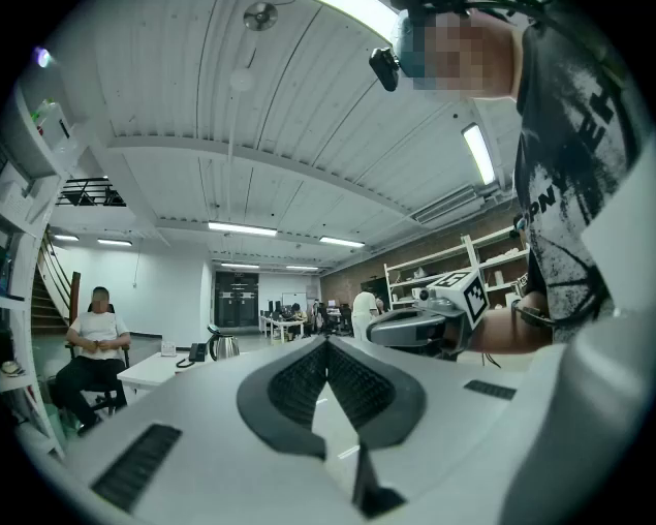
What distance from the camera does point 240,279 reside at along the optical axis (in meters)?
5.064

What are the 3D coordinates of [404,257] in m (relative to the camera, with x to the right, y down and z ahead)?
(2.100, -0.125, 4.036)

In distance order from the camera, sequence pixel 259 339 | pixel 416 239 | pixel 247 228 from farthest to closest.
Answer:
pixel 259 339, pixel 416 239, pixel 247 228

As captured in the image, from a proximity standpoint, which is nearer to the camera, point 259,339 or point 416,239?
point 416,239

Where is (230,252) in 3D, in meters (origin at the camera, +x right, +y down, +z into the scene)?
(-2.989, -0.298, 4.330)

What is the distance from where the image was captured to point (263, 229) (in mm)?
2588

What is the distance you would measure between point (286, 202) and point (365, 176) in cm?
137.1

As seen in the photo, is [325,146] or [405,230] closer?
[325,146]

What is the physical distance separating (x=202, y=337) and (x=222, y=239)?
9.010ft

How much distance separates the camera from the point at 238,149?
53.77 inches

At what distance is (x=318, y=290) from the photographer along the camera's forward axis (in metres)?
5.659

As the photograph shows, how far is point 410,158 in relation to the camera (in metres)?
1.769

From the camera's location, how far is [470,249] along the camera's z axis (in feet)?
7.029

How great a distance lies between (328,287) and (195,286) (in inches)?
177.26

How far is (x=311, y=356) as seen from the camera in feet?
0.301

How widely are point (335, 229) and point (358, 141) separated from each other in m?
2.318

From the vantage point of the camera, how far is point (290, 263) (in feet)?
17.471
